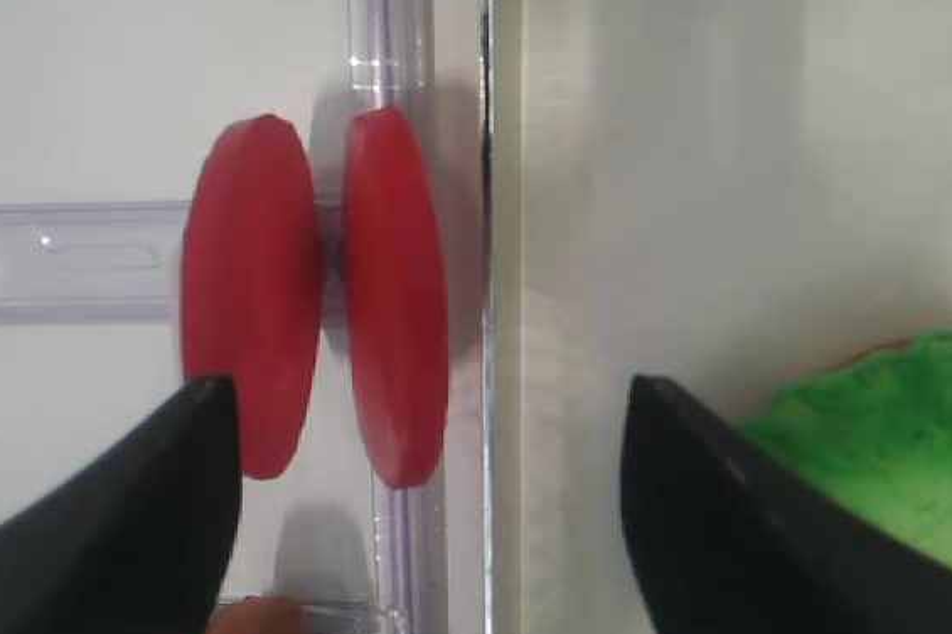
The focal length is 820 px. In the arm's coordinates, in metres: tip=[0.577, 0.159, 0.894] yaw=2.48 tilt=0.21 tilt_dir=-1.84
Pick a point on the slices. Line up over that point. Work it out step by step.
Slices: at (396, 292)
Where the gripper would land: (441, 339)
Gap right in the picture ≈ -0.009 m
Gap up in the picture ≈ 0.008 m
Picture right, in the arm's axes = (cos(yaw), sin(yaw)) = (cos(2.48), sin(2.48)) = (-0.789, 0.614)
Picture up, in the arm's axes = (-sin(yaw), cos(yaw)) = (-0.614, -0.789)
Move = gap right × picture right + gap up × picture up = -0.009 × (-0.789, 0.614) + 0.008 × (-0.614, -0.789) = (0.002, -0.012) m
Goal = tip + move = (0.577, 0.159) + (0.002, -0.012) = (0.579, 0.147) m
Distance to move = √(0.002² + (-0.012)²) = 0.012 m
Lined up to begin with (within 0.02 m)? 0.012 < 0.02, so yes
